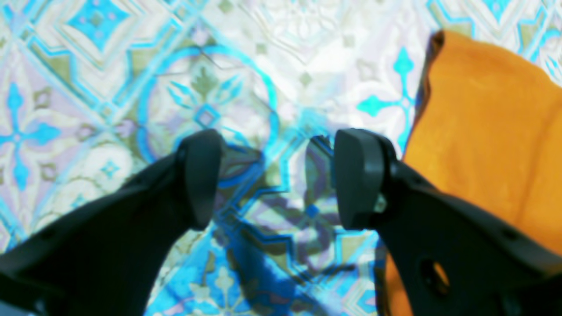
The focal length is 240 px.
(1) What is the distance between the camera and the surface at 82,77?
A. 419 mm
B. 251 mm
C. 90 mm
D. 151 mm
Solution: D. 151 mm
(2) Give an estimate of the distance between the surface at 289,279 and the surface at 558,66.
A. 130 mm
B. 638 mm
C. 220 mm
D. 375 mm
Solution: C. 220 mm
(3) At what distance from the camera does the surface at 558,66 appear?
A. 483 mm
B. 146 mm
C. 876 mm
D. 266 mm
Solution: B. 146 mm
